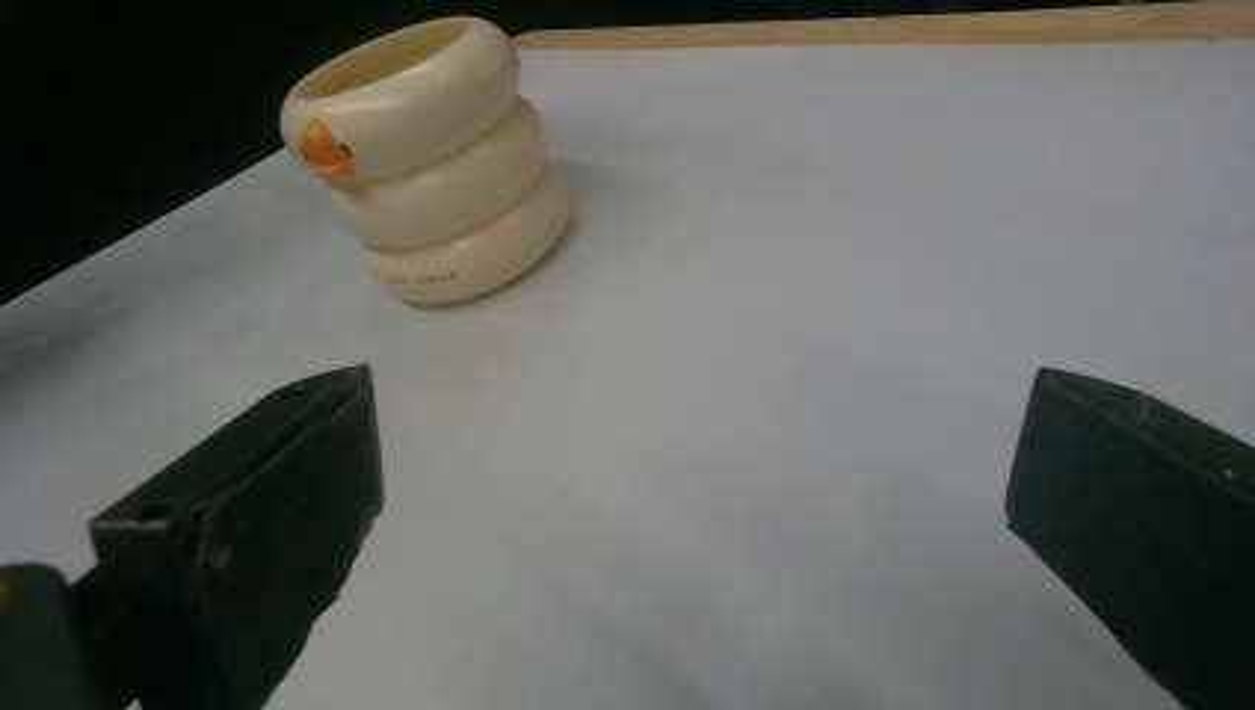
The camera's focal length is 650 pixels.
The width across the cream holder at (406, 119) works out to 0.093 m.
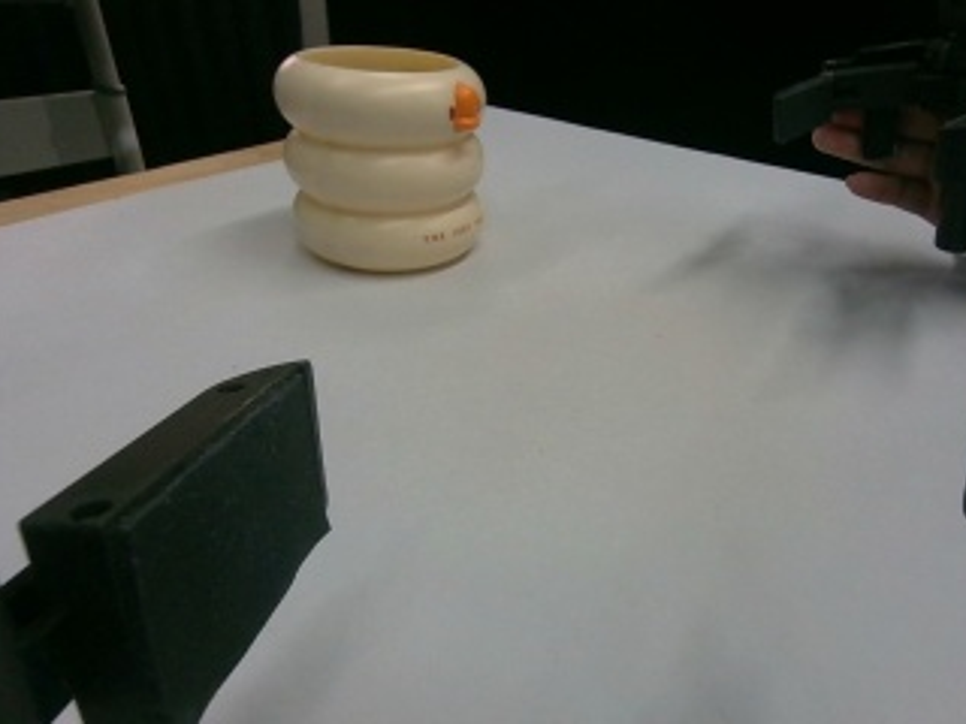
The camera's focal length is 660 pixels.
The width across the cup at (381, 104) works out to 0.098 m.
